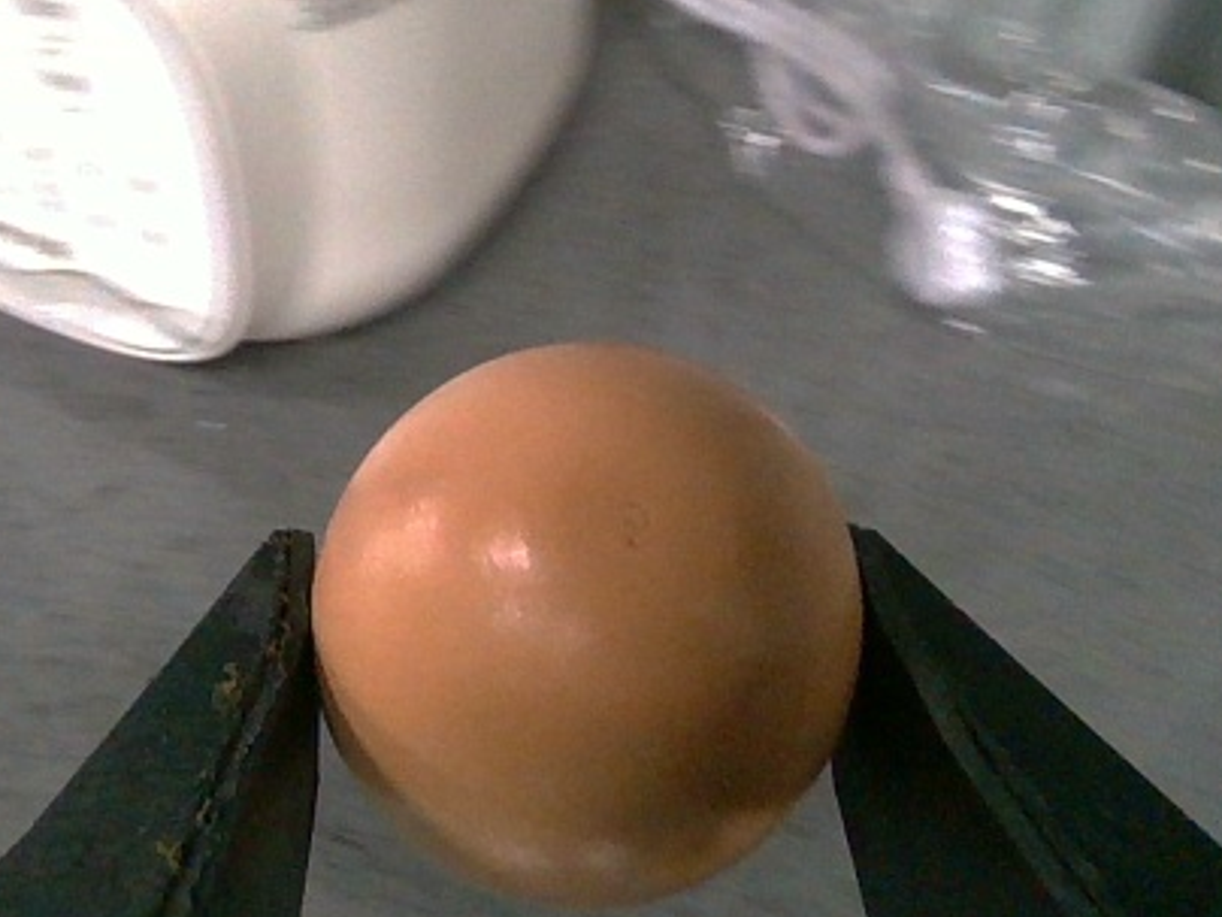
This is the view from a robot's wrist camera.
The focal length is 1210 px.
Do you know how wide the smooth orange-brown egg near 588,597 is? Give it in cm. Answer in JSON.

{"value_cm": 3.8}

